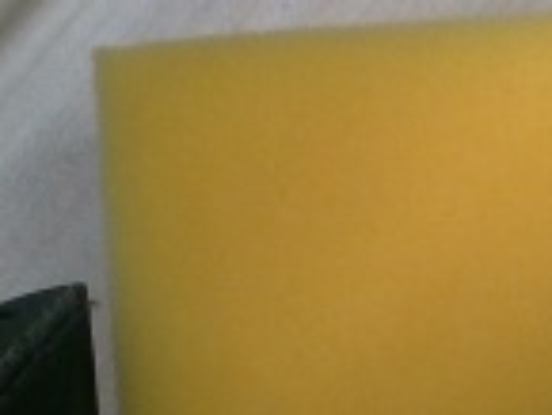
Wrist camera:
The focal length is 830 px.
Prompt: Find the depth of the sponge seen at x=420, y=390.
Response: Approximately 3.5 inches

Prompt: Does pixel x=276, y=154 fall at a range of less than 2 inches from the camera? Write 1 for yes and 0 for no.
Response: 0

Prompt: Pixel x=70, y=97 — depth?
Response: Approximately 5.0 inches

